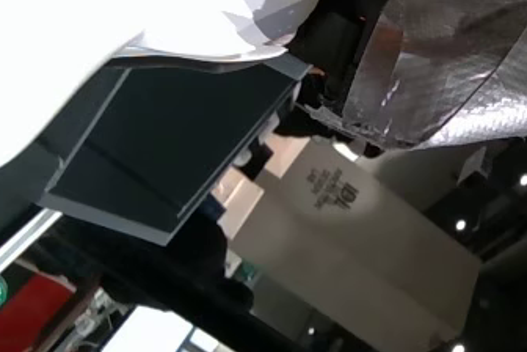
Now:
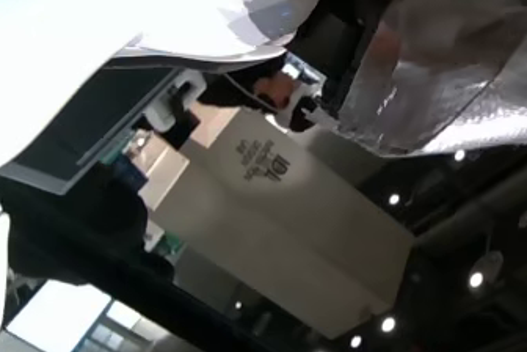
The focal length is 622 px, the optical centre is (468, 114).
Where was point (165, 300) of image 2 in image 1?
[247, 332]
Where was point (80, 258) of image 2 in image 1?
[171, 292]
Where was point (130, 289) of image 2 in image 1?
[216, 322]
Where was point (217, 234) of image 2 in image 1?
[290, 261]
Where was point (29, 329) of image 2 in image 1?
out of view
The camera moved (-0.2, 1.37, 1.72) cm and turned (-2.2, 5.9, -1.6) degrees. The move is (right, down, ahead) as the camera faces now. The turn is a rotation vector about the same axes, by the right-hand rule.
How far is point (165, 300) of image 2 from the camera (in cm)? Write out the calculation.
Same point in image 1: (247, 332)
Lens distortion: small
Without the rotation = (247, 332) rotated by (2.2, -5.9, 1.6) degrees = (169, 307)
Disparity in y = 307 - 300 = 7 px, too small to triangulate
Depth ≈ 72.9 cm
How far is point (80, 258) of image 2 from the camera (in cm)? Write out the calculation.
Same point in image 1: (171, 292)
Lens distortion: small
Without the rotation = (171, 292) rotated by (2.2, -5.9, 1.6) degrees = (87, 266)
Disparity in y = 266 - 258 = 8 px, too small to triangulate
Depth ≈ 67.7 cm
